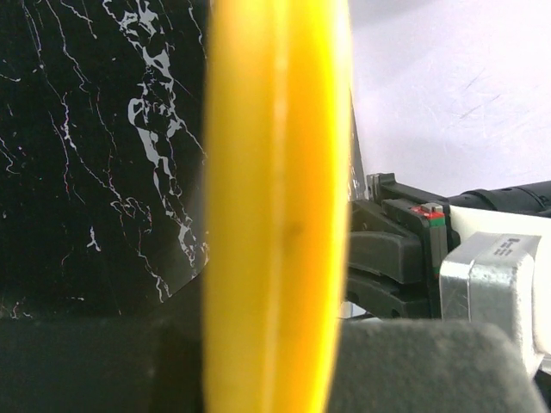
(1) From the camera, how far is the surface at (x=100, y=94) (millimeters)? Format: JSON
Solution: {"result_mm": 236}
(2) Quick one: depth of the surface at (x=3, y=113) (millimeters)? Format: JSON
Solution: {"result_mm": 184}
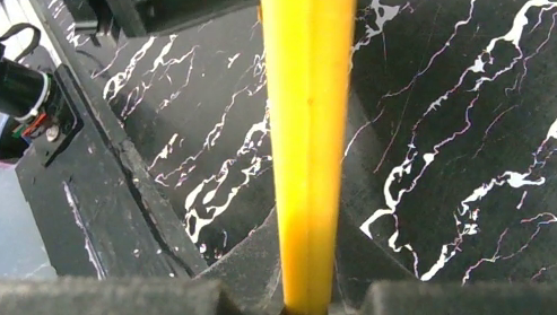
(3) From the camera, how far is the surface at (x=401, y=72) (millimeters)? Format: JSON
Solution: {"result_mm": 344}
(4) Quick one: depth of the surface at (x=139, y=128) (millimeters)? Format: JSON
Solution: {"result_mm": 503}
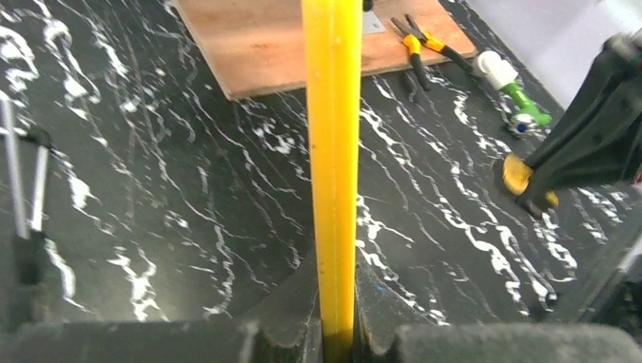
(5) From the camera, how far is the surface at (x=613, y=123) (millimeters)? Format: JSON
Solution: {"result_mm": 262}
(6) Quick one: depth of the surface at (x=615, y=157) (millimeters)? Format: JSON
Solution: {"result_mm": 287}
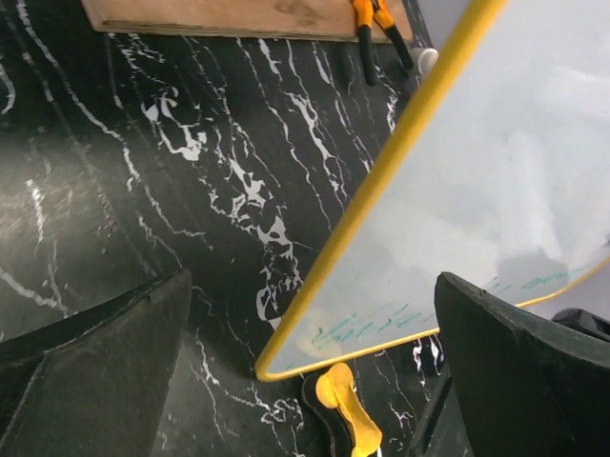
(7) From the camera, how far is the surface at (x=424, y=320) (millimeters)? Format: JSON
Solution: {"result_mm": 278}
(8) Quick one: depth of the surface at (x=491, y=137) (millimeters)? Format: JSON
Solution: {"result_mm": 136}
